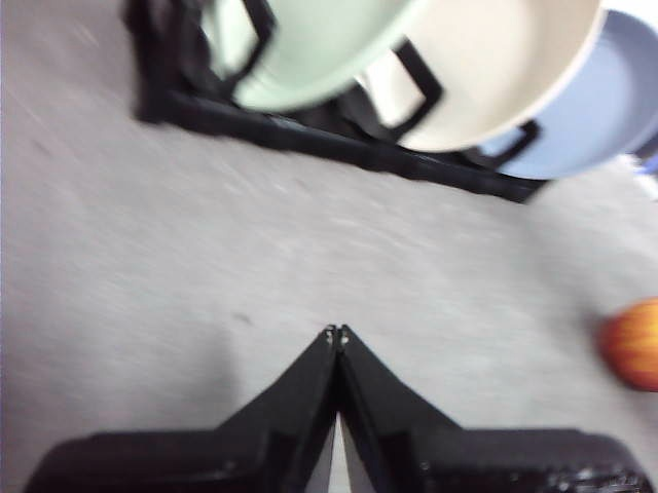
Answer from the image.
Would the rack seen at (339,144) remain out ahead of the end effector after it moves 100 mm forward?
yes
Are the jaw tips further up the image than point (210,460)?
yes
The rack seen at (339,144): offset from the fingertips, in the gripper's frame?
right 2 mm; up 23 mm; forward 231 mm
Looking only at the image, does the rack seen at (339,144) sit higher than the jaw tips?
yes
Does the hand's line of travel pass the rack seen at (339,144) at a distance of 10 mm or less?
no
